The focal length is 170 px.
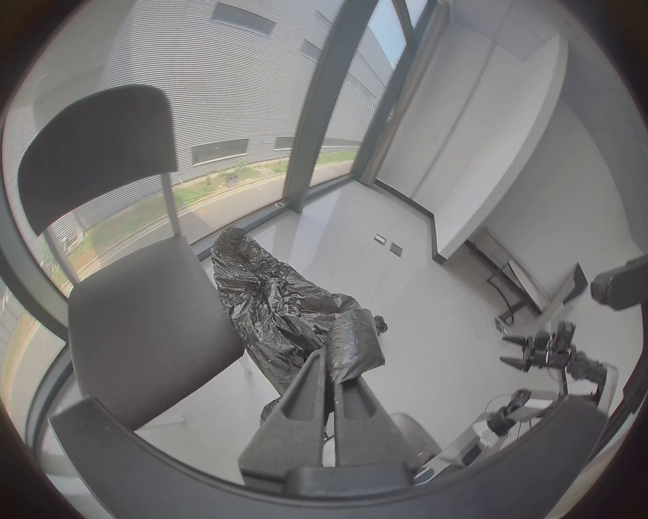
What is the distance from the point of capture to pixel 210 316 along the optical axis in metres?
0.292

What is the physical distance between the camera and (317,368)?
6.9 centimetres

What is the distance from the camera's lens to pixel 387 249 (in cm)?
143.4

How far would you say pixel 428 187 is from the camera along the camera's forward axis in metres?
2.255

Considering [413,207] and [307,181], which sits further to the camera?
[413,207]

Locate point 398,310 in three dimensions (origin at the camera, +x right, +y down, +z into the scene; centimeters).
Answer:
(46.7, 31.7, 102.5)

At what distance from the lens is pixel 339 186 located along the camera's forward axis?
79.36 inches

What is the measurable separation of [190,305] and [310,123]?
1.154 metres

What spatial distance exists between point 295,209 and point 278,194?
0.590 ft

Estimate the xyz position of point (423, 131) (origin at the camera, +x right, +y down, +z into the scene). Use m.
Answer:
(1.359, -1.753, 1.855)

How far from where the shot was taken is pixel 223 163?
71.0cm

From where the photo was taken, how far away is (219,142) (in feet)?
2.037

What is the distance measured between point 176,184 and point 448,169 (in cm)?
293.9

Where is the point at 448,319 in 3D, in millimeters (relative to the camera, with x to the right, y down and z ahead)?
(940, 448, 1110)

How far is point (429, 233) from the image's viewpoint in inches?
79.15

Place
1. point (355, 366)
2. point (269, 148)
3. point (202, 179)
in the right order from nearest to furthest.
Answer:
point (355, 366)
point (202, 179)
point (269, 148)

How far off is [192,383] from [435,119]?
10.080ft

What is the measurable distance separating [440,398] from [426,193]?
8.453 feet

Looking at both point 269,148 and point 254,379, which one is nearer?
point 254,379

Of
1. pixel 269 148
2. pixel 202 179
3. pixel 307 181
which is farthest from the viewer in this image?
pixel 307 181

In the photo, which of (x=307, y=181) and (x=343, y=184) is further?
(x=343, y=184)

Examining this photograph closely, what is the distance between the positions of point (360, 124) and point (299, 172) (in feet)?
3.913

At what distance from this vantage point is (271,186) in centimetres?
114.7
